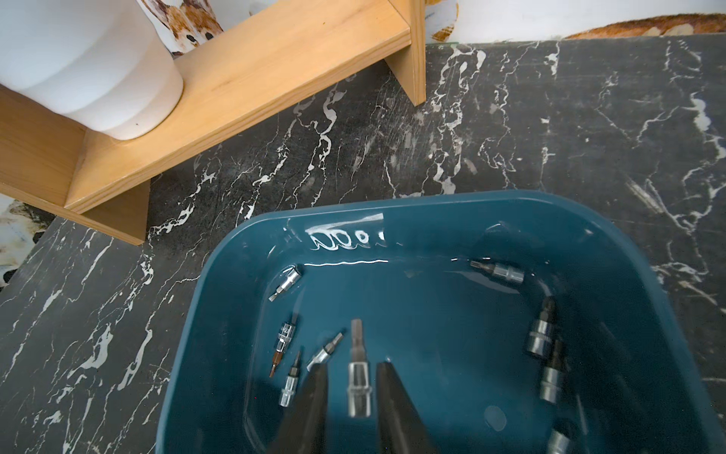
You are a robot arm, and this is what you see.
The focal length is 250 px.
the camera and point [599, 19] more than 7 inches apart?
yes
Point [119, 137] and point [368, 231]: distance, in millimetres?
They're about 269 millimetres apart.
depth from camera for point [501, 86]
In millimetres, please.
About 253 millimetres from the camera.
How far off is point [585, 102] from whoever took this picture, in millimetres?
Somewhere near 222 millimetres.
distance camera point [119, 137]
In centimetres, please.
Approximately 25.4 centimetres.
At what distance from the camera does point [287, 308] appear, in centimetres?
Looks like 21.9 centimetres.
